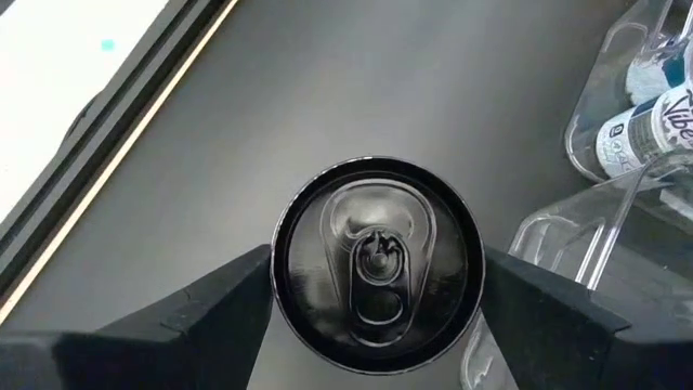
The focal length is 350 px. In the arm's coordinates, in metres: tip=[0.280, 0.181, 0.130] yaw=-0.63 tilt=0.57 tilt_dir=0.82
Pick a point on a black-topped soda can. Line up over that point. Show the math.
Black-topped soda can: at (377, 258)
Where the gripper would land: (381, 259)
Error right in the image ≈ -0.004 m
Error up in the image ≈ 0.000 m
Image right, in the arm's axes = (cos(yaw), sin(yaw)) = (cos(-0.63), sin(-0.63)) = (0.808, -0.589)
Image up, in the arm's axes = (-sin(yaw), cos(yaw)) = (0.589, 0.808)
Move = error right · image right + error up · image up = -0.004 · (0.808, -0.589) + 0.000 · (0.589, 0.808) = (-0.003, 0.002) m
Target = tip + move = (0.280, 0.181) + (-0.003, 0.002) = (0.277, 0.183) m
Length of the move = √((-0.003)² + 0.002²) = 0.004 m
Lined up before moving (within 0.02 m)? 0.004 < 0.02, so yes
